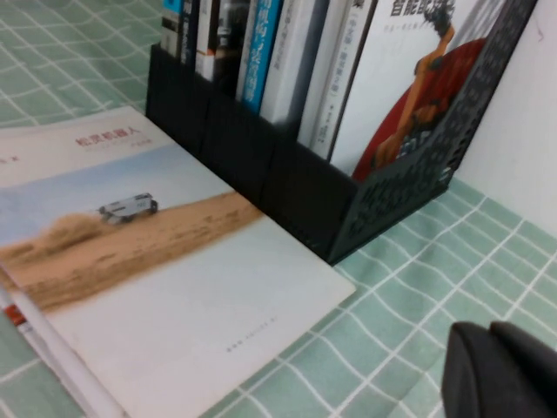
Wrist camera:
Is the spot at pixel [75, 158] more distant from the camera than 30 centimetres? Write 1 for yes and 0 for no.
1
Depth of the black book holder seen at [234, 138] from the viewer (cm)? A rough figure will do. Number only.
50
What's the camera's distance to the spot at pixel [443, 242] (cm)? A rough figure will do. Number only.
56
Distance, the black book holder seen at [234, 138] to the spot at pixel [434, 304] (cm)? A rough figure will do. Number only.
24
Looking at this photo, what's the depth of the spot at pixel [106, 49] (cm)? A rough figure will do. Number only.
71
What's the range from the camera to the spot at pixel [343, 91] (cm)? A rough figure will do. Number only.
43
